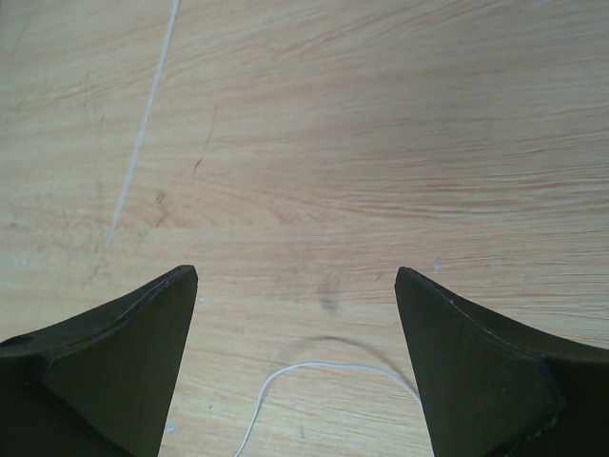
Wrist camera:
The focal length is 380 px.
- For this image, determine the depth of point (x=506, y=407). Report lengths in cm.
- 6.8 centimeters
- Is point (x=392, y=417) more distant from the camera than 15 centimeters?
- yes
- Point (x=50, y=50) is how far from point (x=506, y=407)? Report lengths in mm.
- 464 millimeters
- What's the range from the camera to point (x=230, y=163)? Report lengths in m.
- 0.283 meters
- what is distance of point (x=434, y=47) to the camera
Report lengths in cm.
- 23.5 centimeters
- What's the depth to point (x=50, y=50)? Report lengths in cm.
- 35.9 centimeters
